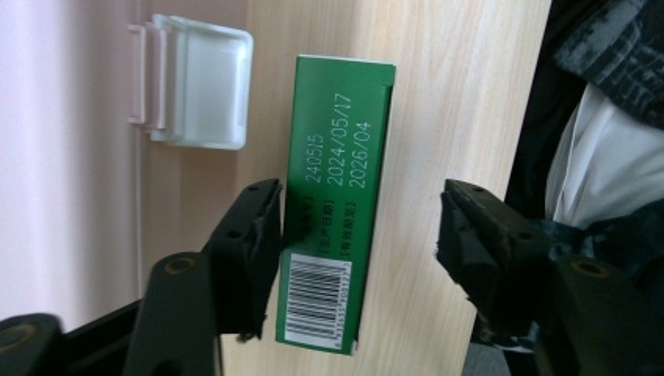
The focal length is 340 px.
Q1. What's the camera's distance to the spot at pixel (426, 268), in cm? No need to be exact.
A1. Somewhere near 25 cm.

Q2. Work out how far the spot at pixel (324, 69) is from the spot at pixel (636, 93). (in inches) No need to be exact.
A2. Close to 12 in.

